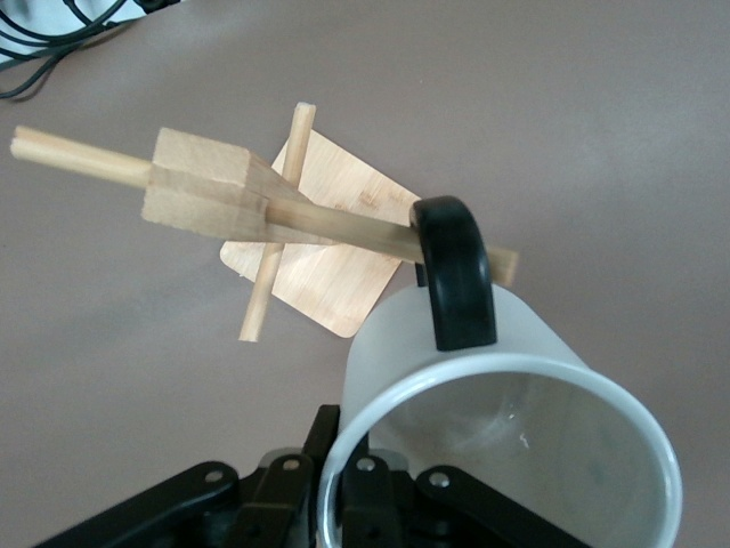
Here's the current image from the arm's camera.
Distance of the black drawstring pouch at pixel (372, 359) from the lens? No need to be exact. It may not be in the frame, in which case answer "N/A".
N/A
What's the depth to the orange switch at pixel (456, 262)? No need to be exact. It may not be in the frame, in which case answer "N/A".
N/A
